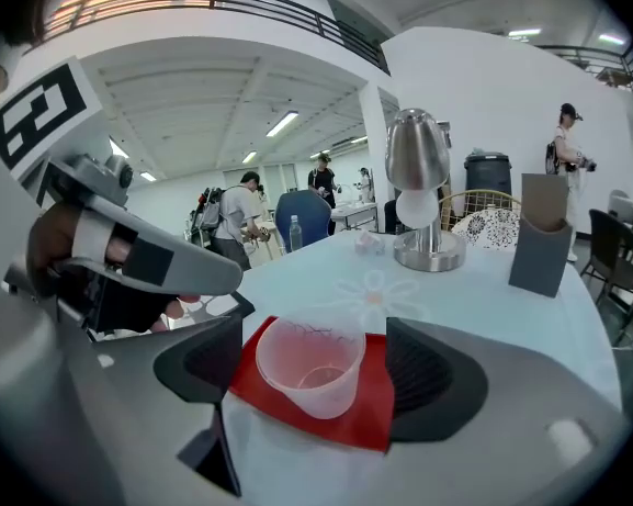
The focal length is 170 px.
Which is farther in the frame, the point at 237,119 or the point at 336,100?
the point at 336,100

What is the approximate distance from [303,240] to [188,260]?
1109mm

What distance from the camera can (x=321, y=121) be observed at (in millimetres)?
3206

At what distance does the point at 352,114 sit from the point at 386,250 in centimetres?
426.3

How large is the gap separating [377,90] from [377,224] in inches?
82.55

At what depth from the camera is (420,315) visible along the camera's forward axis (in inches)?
7.18

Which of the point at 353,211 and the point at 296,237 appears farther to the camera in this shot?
the point at 353,211

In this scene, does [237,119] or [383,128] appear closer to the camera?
[383,128]

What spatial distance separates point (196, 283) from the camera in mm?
86

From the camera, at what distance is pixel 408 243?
323mm

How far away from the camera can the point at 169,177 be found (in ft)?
12.84

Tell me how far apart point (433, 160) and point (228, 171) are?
6.15 m

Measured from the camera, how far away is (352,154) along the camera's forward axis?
4.69 meters

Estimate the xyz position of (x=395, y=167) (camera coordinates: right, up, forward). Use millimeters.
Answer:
(69, 73, 125)

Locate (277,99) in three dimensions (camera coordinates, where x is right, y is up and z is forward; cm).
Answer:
(-67.8, 264.2, 214.2)

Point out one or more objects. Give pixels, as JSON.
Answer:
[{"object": "cup", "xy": [309, 369]}, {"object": "tray", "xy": [375, 407]}]

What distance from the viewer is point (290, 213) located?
3.782 ft

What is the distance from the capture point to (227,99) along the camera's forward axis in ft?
5.84
